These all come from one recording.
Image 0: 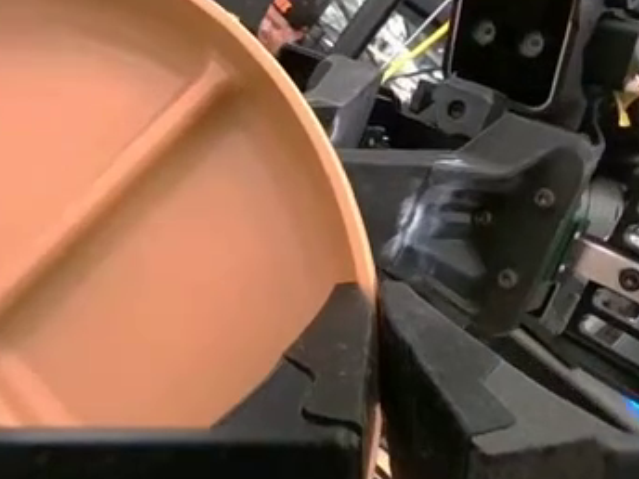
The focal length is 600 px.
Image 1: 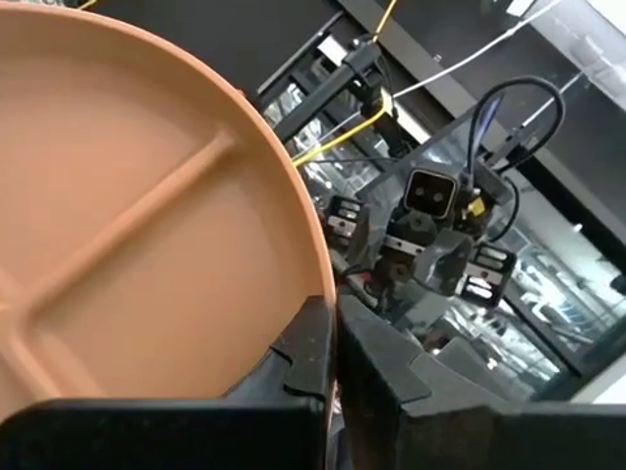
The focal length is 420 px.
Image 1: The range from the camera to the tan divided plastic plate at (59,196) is 0.129 meters.
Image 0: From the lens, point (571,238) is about 0.174 meters away.
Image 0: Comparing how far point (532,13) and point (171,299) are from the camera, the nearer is point (171,299).
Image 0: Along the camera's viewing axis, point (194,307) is 0.131 meters out.
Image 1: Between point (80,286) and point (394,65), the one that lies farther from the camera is point (394,65).
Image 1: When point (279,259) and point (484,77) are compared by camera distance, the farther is point (484,77).
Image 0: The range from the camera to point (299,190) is 0.124 meters.
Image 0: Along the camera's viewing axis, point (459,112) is 0.207 meters out.
